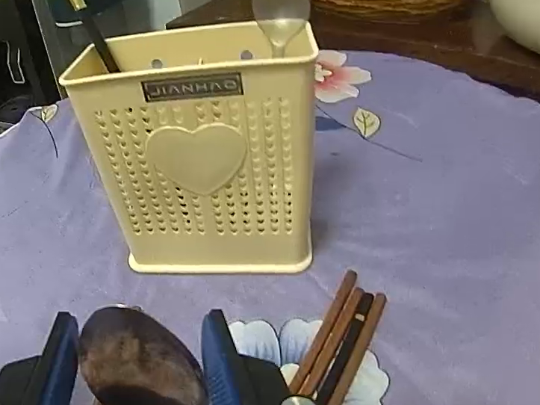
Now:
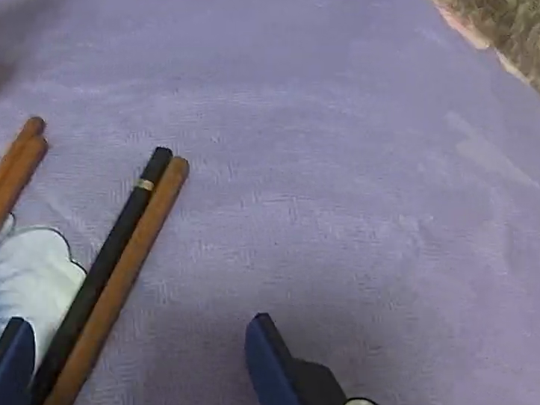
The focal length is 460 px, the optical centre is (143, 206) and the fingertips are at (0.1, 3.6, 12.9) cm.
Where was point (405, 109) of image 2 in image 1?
out of view
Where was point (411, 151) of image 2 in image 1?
out of view
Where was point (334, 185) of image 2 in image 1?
[522, 335]
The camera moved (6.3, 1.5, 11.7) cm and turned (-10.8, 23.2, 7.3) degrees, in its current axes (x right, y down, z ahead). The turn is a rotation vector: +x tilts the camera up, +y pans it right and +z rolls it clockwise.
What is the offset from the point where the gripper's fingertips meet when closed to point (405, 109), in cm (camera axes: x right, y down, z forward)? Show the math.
Same point in image 1: out of view, so can't triangulate
Depth by eye ≈ 18.7 cm
Right of the camera ≈ 12.3 cm
Down from the camera ≈ -4.6 cm
Offset = (right, down, depth) − fingertips = (12.3, -4.6, 18.7) − (0.1, 3.6, 12.9) = (12.2, -8.2, 5.8) cm
Between the fingers? no
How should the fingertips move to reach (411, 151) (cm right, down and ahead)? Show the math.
Same point in image 1: out of view, so can't triangulate
Depth by eye ≈ 17.0 cm
Right of the camera ≈ 11.4 cm
Down from the camera ≈ -2.3 cm
Offset = (right, down, depth) − fingertips = (11.4, -2.3, 17.0) − (0.1, 3.6, 12.9) = (11.3, -5.9, 4.1) cm
Between the fingers? no
